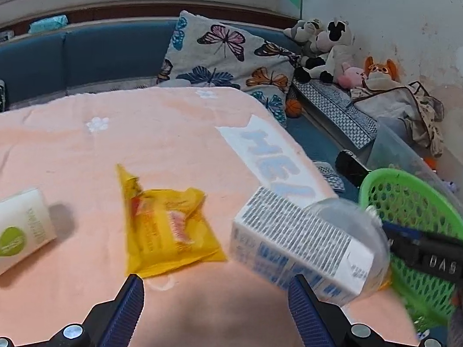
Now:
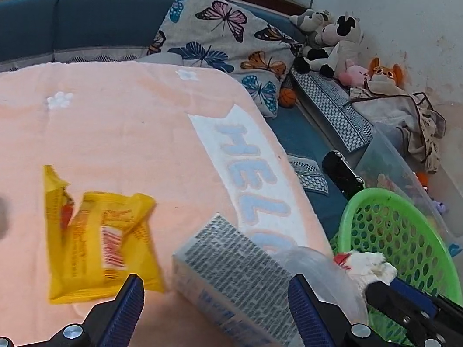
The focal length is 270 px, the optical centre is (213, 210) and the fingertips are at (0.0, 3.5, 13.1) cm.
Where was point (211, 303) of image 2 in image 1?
[267, 256]
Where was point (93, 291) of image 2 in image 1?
[164, 265]
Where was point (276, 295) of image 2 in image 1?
[317, 238]
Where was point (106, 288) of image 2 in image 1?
[176, 261]
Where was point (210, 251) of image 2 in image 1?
[260, 212]
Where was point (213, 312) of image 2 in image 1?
[269, 266]
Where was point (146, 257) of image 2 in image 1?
[206, 233]
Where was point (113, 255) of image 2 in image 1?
[180, 232]
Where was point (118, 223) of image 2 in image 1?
[179, 209]
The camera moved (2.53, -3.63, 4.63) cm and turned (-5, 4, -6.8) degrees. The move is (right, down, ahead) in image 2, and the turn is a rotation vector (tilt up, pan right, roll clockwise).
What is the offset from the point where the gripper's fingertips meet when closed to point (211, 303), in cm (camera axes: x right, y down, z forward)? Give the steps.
Match in image 1: (267, 256)
Lens distortion: small
With the camera's turn undone = (267, 256) rotated by (5, -4, 6.8) degrees = (243, 237)
Shift in y = 237 - 303 = -66 px
Pixels from centre = 237 - 210 = 27 px
Depth = (focal length * move down - pixels from centre * move ahead) / shift = (270 * (-3.63) - 27 * 4.63) / (-66) = (-980.1 - 125.01) / (-66) = -1105.11 / (-66) = 16.7 cm
Right of the camera ~ -0.1 cm
Down from the camera ~ 6.0 cm
Offset = (right, down, depth) - fingertips = (-0.1, 6.0, 16.7) - (0.0, 3.5, 13.1) = (-0.1, 2.5, 3.6) cm
Would closing now pinch that exact spot? no
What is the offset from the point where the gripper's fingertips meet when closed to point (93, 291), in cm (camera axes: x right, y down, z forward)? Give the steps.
Match in image 1: (164, 265)
Lens distortion: too large to triangulate
Depth by eye ~ 16.6 cm
Right of the camera ~ -8.2 cm
Down from the camera ~ 5.6 cm
Offset = (right, down, depth) - fingertips = (-8.2, 5.6, 16.6) - (0.0, 3.5, 13.1) = (-8.2, 2.1, 3.5) cm
Would closing now pinch that exact spot? no
